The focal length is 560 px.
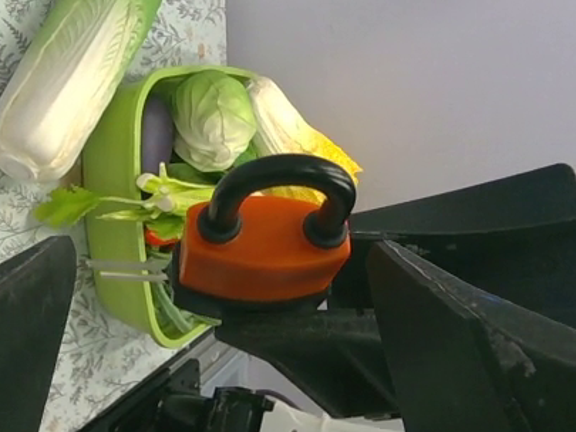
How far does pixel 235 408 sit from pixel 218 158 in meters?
0.278

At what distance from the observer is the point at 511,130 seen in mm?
779

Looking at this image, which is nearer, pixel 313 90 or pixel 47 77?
pixel 47 77

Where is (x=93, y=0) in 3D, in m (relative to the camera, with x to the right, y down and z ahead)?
(-0.161, -0.178, 0.437)

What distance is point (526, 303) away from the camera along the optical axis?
0.638 ft

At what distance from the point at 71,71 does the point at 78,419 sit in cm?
33.4

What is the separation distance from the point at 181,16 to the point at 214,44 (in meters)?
0.099

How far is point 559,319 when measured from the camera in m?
0.184

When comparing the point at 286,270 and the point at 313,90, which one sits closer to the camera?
the point at 286,270

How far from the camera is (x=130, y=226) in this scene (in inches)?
18.82

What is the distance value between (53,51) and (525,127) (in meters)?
0.617

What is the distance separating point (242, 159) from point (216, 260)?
1.739 ft

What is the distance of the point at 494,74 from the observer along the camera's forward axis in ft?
2.537

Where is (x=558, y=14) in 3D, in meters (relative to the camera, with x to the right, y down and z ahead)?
(0.346, -0.259, 0.740)

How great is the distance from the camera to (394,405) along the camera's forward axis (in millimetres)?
194

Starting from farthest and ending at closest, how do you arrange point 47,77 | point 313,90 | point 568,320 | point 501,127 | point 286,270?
point 313,90 > point 501,127 > point 47,77 > point 568,320 > point 286,270

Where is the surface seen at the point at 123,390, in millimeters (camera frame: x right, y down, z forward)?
(-180, 190, 602)

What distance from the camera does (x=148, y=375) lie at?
665 millimetres

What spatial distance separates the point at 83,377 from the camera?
0.533 meters

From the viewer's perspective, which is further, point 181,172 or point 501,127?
point 501,127

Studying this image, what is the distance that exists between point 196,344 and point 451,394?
0.706m

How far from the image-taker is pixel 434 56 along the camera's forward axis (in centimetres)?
79.0

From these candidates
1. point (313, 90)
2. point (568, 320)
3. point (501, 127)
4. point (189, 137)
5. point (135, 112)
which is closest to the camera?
point (568, 320)
